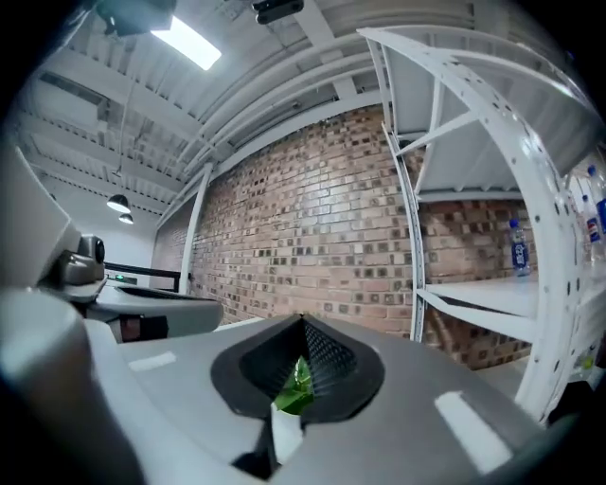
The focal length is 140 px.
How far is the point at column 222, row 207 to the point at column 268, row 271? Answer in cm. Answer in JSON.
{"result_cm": 103.2}
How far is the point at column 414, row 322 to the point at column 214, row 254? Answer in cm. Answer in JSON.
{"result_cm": 162.5}
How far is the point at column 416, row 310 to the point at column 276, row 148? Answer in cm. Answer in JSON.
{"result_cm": 156.3}
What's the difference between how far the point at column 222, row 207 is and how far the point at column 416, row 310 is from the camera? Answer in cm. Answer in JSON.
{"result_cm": 99.2}
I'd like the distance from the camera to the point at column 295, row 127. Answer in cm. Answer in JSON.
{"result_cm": 116.4}
